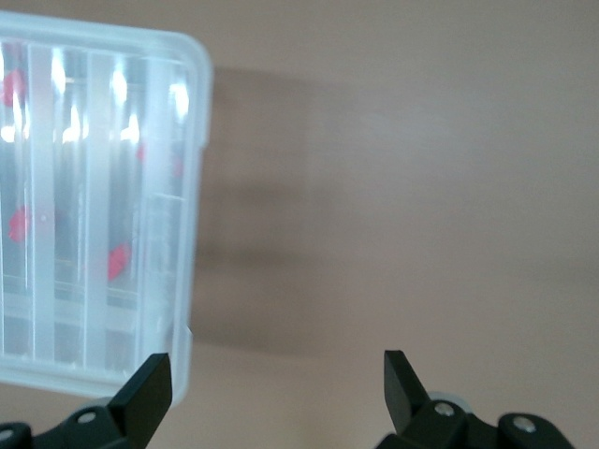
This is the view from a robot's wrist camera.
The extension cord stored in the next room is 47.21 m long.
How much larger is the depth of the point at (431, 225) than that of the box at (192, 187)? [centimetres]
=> 17.5 cm
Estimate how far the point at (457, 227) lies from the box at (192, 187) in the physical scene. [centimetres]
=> 37.5 cm
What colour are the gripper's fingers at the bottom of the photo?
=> Black
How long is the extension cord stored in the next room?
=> The extension cord is 47.21 m long.
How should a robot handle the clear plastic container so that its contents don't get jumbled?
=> Grip it gently but firmly by its edges and keep it level while moving it.
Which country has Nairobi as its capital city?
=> Nairobi is the capital city of Kenya.
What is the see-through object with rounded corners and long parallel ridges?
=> A plastic box
